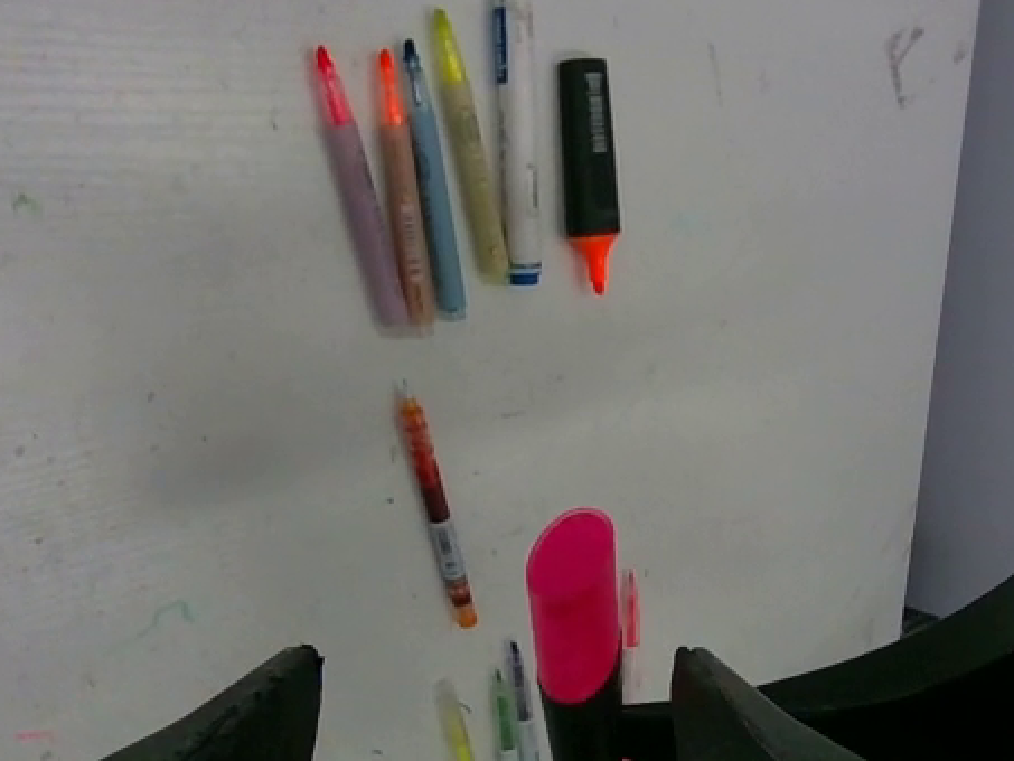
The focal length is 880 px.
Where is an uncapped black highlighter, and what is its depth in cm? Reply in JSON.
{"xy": [589, 171], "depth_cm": 38.1}
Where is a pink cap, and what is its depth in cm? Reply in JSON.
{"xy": [571, 603], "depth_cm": 16.6}
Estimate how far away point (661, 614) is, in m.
0.517
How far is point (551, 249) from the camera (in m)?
0.396
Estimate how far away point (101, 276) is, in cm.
28.1
